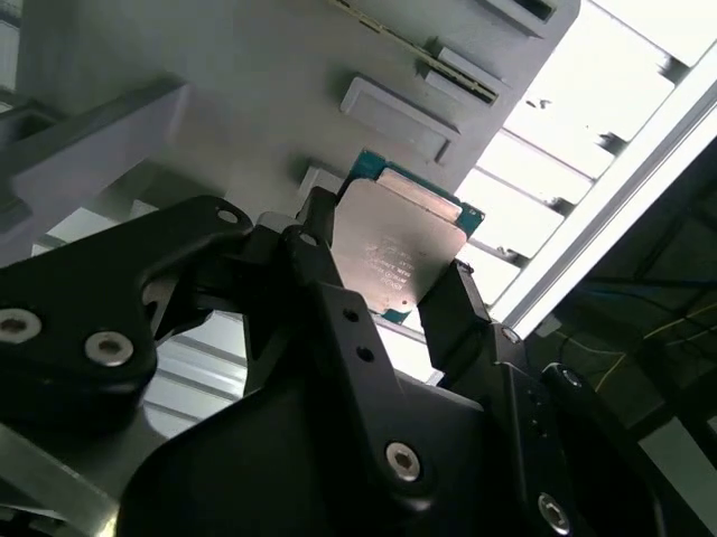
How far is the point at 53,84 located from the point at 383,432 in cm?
24.1

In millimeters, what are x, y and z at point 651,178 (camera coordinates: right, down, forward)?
(158, -47, 236)

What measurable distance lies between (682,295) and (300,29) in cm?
143.2

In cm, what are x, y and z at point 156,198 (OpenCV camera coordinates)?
(-11.0, -3.7, 24.2)

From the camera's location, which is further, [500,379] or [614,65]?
[614,65]

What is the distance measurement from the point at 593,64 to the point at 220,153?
18.8 centimetres

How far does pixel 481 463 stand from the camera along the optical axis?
77mm

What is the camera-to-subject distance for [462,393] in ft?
0.356

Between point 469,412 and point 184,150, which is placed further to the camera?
point 184,150

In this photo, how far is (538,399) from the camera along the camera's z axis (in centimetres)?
9.2

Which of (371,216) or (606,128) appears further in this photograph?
(606,128)

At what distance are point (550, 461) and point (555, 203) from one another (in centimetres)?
20.1

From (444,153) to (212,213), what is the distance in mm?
140

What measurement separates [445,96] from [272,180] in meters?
0.097

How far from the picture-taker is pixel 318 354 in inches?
3.08

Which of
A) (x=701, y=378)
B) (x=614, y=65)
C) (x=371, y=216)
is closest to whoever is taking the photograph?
(x=371, y=216)

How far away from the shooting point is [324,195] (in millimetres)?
139

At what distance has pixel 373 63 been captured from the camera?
0.204 m

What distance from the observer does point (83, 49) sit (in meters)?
0.205

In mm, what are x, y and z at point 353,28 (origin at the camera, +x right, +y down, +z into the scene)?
(-2, -106, 197)

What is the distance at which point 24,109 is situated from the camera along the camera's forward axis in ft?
0.684

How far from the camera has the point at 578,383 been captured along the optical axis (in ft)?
0.359

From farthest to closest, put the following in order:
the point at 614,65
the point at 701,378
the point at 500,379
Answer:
the point at 701,378, the point at 614,65, the point at 500,379
